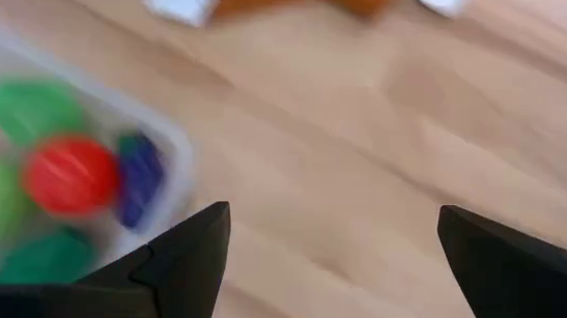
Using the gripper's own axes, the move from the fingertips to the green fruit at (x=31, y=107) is 18.5 centimetres to the left, 1.2 centimetres up and 11.7 centimetres forward.
